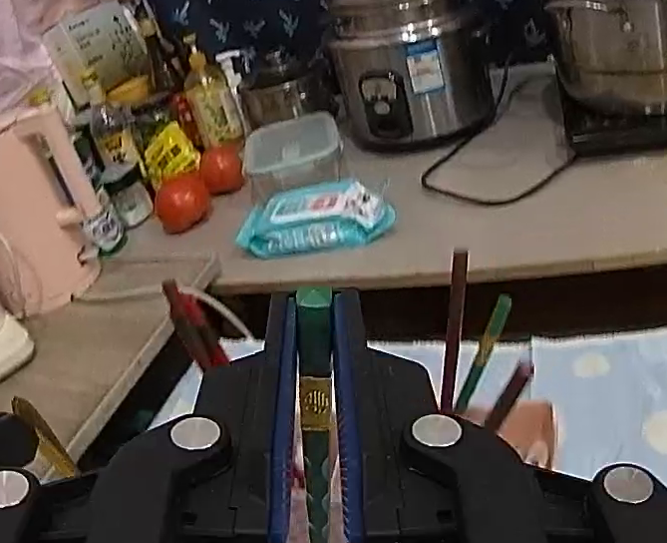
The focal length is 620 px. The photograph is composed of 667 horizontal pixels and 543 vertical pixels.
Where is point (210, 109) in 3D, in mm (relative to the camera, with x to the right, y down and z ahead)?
(-227, -295, 1096)

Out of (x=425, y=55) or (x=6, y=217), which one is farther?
(x=425, y=55)

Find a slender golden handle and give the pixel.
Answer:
[45, 440]

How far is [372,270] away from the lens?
0.708m

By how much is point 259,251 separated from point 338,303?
0.674 meters

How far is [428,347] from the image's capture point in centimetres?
59.6

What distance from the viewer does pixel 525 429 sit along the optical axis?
13.42 inches

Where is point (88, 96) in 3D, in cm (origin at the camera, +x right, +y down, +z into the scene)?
(-42.5, -29.1, 97.7)

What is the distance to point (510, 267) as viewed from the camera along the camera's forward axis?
0.643m

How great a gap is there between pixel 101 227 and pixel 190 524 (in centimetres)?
88.0

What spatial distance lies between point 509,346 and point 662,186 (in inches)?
12.07

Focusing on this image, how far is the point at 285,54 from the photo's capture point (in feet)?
3.779

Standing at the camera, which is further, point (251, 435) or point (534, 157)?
point (534, 157)

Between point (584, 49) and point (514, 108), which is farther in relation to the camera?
point (514, 108)

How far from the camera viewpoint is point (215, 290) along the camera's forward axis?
2.531 feet

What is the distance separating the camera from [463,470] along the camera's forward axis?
73 mm

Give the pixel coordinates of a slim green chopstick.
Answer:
[316,497]

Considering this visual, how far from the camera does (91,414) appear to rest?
561mm

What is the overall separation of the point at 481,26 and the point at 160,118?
0.580 meters
